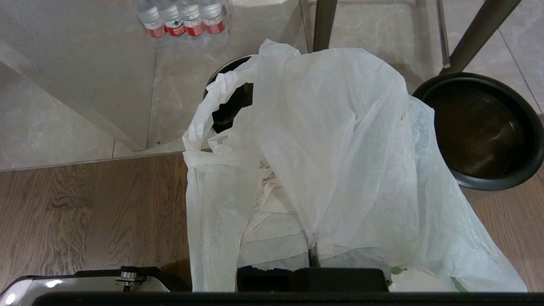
From the viewpoint of this photo, the spot at (x=125, y=238) is 71.1 cm away.
From the viewpoint of this photo, the spot at (x=14, y=213) is 75.1 cm away.
From the viewpoint of this photo, the spot at (x=495, y=161) is 45.5 cm away.
From the viewpoint of this photo, the spot at (x=156, y=226) is 71.5 cm away.
From the viewpoint of this photo, the spot at (x=511, y=26) is 88.9 cm away.
